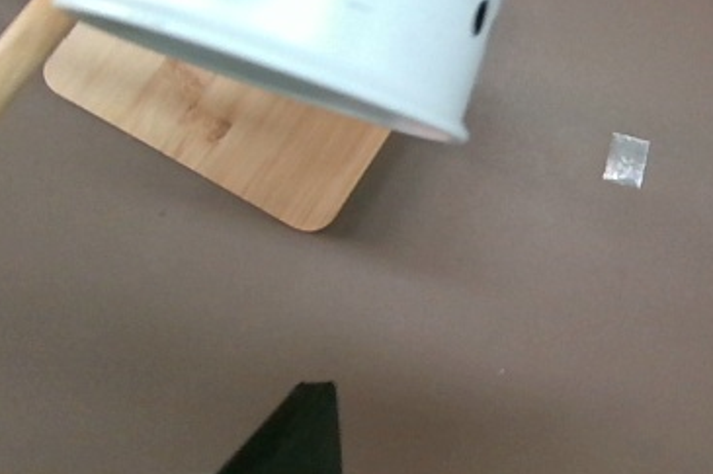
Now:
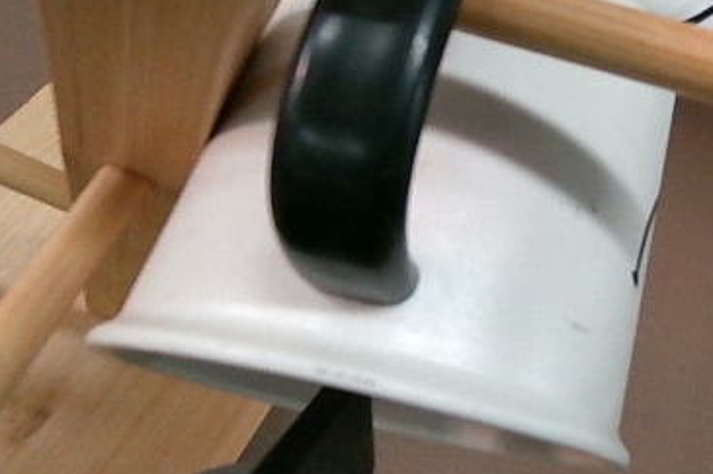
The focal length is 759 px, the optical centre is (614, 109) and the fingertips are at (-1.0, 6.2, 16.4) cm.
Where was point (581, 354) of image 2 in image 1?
[362, 28]
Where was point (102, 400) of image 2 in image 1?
[266, 117]
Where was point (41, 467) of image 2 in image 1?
[230, 160]
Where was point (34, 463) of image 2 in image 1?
[224, 157]
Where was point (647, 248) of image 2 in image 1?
out of view
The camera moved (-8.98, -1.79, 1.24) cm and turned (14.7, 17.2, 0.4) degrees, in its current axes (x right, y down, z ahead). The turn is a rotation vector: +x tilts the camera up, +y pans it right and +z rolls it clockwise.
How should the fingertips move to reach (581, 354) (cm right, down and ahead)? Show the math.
Match in image 1: (362, 28)
Lens distortion: small
Corrected for the turn = (362, 28) rotated by (-14.7, -17.2, -0.4) degrees = (68, 231)
Parallax in x = 68 - 581 = -513 px
Pixels from centre = 68 - 614 = -546 px
Depth = (focal length × move right - pixels from centre × move ahead) / parallax = (759 × (-8.98) - (-546) × 1.24) / (-513) = (-6815.82 - (-677.04)) / (-513) = -6138.78 / (-513) = 12.0 cm
Right of the camera = (x - centre x) × depth / focal length = (581 - 614) × 12.0 / 759 = -0.5 cm
Down from the camera = (y - centre y) × depth / focal length = (354 - 109) × 12.0 / 759 = 3.9 cm
From the fingertips = (right, down, depth) - fingertips = (-0.5, 3.9, 12.0) - (-1.0, 6.2, 16.4) = (0.5, -2.3, -4.4) cm
Would the fingertips close on that exact spot? no
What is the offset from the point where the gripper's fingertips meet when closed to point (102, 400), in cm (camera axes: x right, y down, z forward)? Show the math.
Match in image 1: (266, 117)
Lens distortion: small
Corrected for the turn = (266, 117) rotated by (-14.7, -17.2, -0.4) degrees = (-90, 347)
Parallax in x = -90 - 102 = -192 px
Pixels from centre = -90 - 614 = -704 px
Depth = (focal length × move right - pixels from centre × move ahead) / parallax = (759 × (-8.98) - (-704) × 1.24) / (-192) = (-6815.82 - (-872.96)) / (-192) = -5942.86 / (-192) = 31.0 cm
Right of the camera ≈ -21.2 cm
Down from the camera ≈ 12.1 cm
From the fingertips = (right, down, depth) - fingertips = (-21.2, 12.1, 31.0) - (-1.0, 6.2, 16.4) = (-20.2, 5.9, 14.6) cm
Would the fingertips close on that exact spot? no
